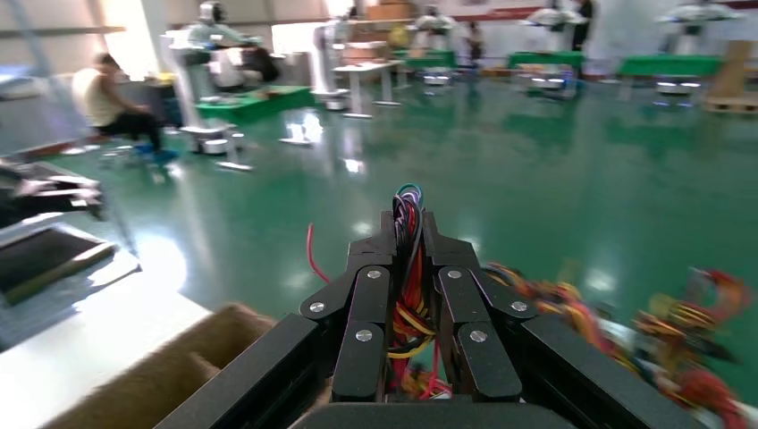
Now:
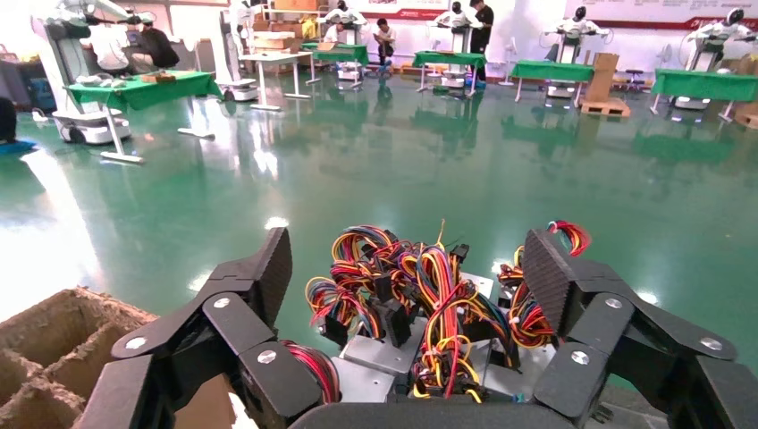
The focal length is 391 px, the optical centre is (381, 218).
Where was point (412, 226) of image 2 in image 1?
[505, 237]
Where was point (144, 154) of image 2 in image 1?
[252, 162]
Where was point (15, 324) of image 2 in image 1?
[196, 332]
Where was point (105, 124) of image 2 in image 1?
[222, 136]
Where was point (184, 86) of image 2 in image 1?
[288, 100]
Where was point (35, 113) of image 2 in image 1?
[167, 127]
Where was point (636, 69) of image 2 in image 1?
out of view
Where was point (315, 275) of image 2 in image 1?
hidden
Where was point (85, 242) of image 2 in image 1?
[207, 243]
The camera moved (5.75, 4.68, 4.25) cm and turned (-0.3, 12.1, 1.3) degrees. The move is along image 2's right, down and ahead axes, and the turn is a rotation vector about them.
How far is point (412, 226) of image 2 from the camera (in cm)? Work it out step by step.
Match in image 1: (505, 237)
Lens distortion: small
Corrected for the turn = (505, 237) rotated by (0.3, -12.1, -1.3) degrees = (419, 232)
Shift in x = 419 - 412 = 7 px, too small to triangulate
Depth ≈ 276.2 cm
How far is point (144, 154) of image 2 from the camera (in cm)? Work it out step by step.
Match in image 1: (252, 162)
Lens distortion: small
Corrected for the turn = (252, 162) rotated by (0.3, -12.1, -1.3) degrees = (150, 158)
Shift in x = 150 - 144 = 6 px, too small to triangulate
Depth ≈ 391.4 cm
